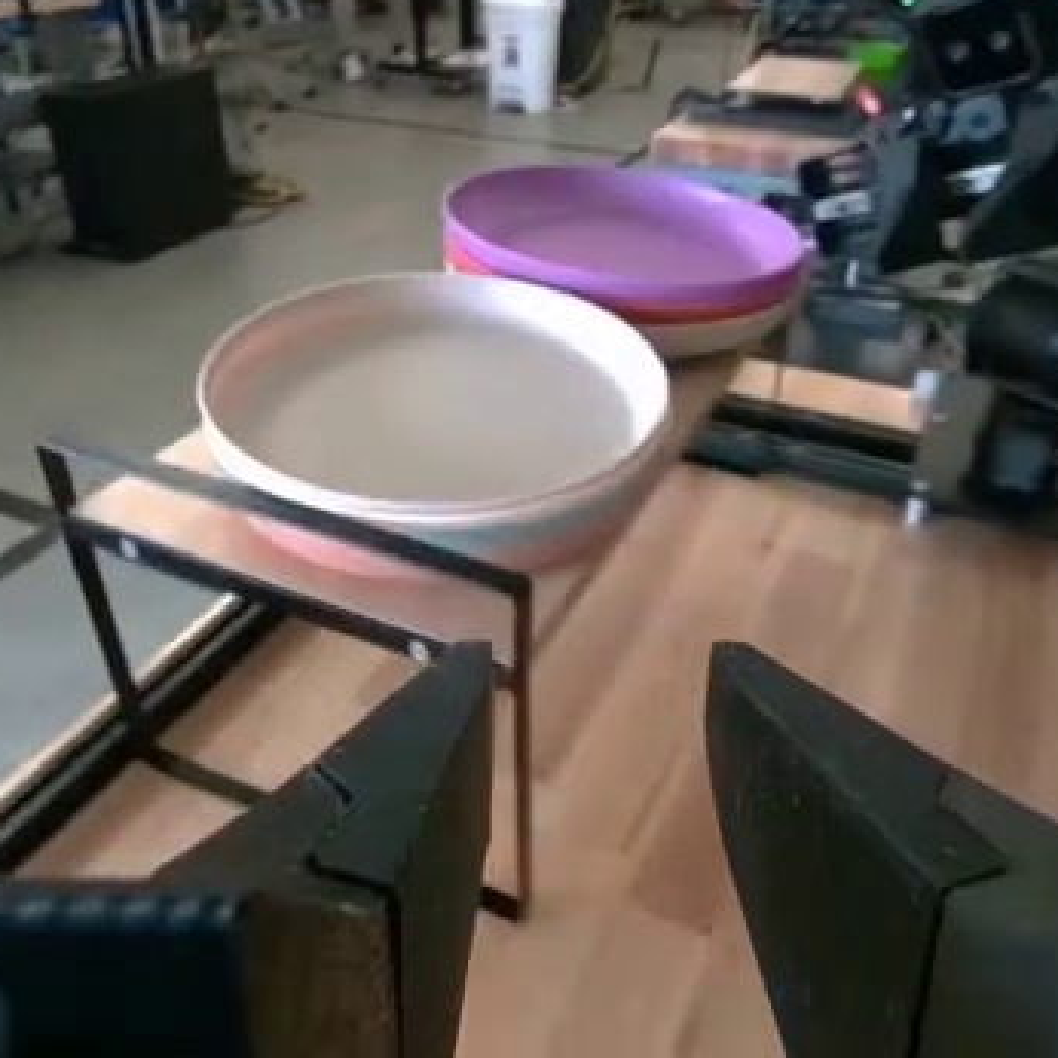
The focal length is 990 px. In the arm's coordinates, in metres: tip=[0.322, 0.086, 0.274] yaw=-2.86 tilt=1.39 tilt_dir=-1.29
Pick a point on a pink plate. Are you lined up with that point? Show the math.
Pink plate: at (307, 539)
Where the gripper would land if lowered vertically: below the picture
Error right in the picture ≈ -0.085 m
Error up in the picture ≈ 0.208 m
Picture right, in the arm's axes = (cos(yaw), sin(yaw)) = (cos(-2.86), sin(-2.86)) = (-0.961, -0.278)
Picture up, in the arm's axes = (-sin(yaw), cos(yaw)) = (0.278, -0.961)
Move = error right · picture right + error up · picture up = -0.085 · (-0.961, -0.278) + 0.208 · (0.278, -0.961) = (0.140, -0.176) m
Target = tip + move = (0.322, 0.086) + (0.140, -0.176) = (0.462, -0.090) m
Length of the move = √(0.140² + (-0.176)²) = 0.225 m
Lined up (within 0.02 m)? 0.225 ≥ 0.02, so no
